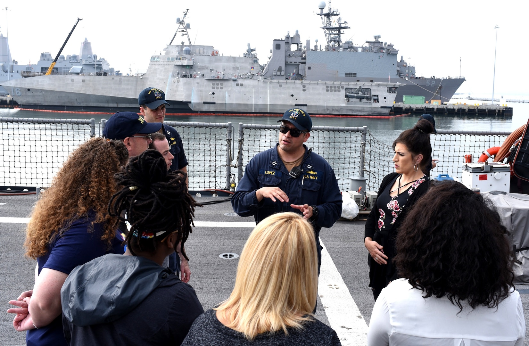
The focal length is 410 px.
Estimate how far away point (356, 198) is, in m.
6.129
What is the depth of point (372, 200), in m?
6.023
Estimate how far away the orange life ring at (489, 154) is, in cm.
554.7
